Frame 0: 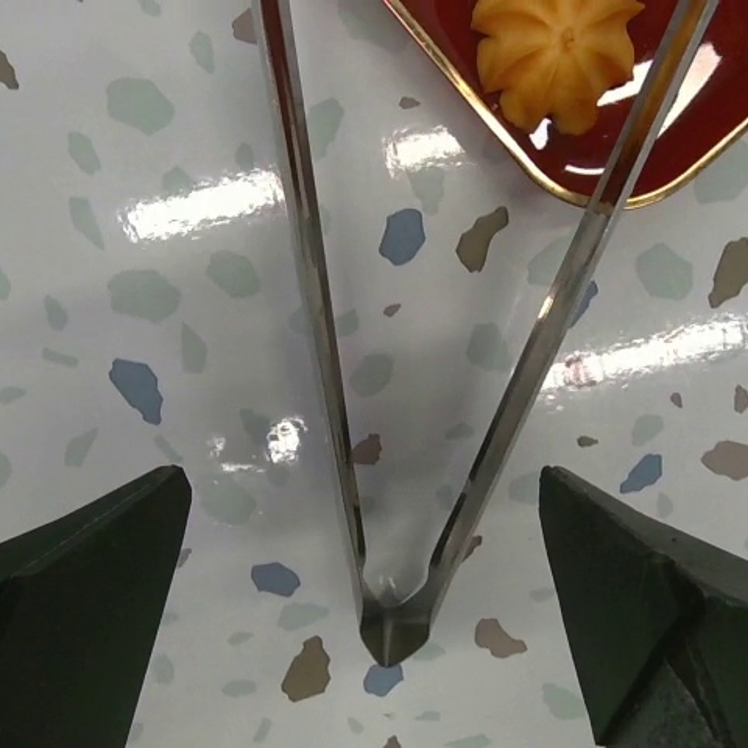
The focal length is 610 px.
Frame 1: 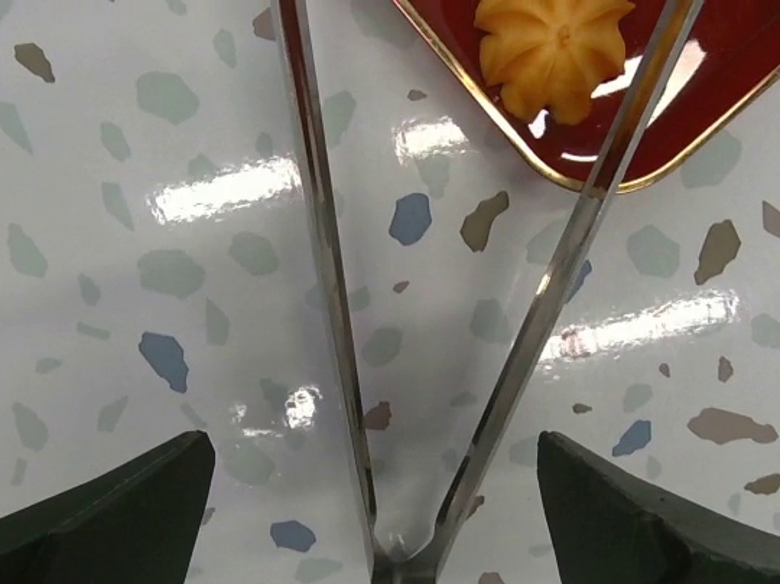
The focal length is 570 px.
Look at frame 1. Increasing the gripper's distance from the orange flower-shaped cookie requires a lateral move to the left.
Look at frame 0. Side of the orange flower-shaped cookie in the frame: right.
